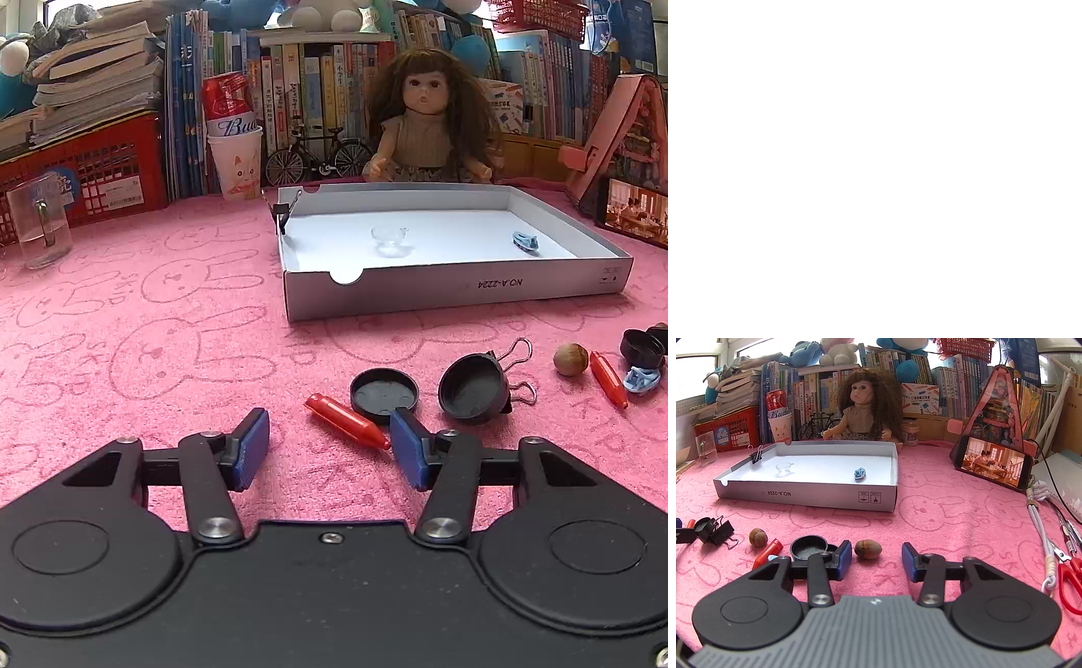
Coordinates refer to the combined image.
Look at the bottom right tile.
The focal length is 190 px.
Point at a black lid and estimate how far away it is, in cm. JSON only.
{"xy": [809, 547], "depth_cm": 14.7}
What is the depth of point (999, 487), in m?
0.31
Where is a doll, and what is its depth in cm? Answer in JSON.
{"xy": [865, 406], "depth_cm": 45.4}
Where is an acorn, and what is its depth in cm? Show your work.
Location: (868, 548)
Endpoints: (867, 539), (867, 559)
Size in the image = 559 − 539 = 20 px
Actual size ≈ 1.8 cm
Depth = focal length × actual size ÷ size in the image = 190 × 1.8 ÷ 20 = 17.1 cm
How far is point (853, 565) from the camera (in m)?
0.16
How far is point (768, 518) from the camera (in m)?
0.21
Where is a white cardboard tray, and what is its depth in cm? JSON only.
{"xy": [806, 497], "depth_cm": 22.7}
